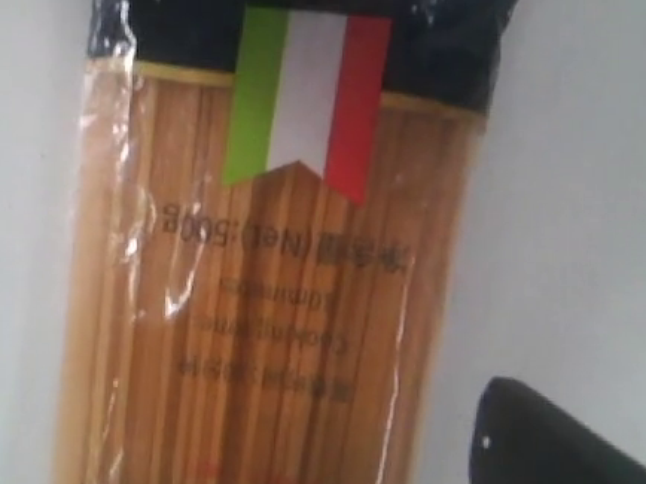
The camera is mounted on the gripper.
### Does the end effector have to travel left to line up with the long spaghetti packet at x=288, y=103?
No.

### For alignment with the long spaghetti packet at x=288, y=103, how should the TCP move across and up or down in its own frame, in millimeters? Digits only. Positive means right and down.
(14, -49)

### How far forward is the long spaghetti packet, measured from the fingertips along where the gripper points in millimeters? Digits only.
47

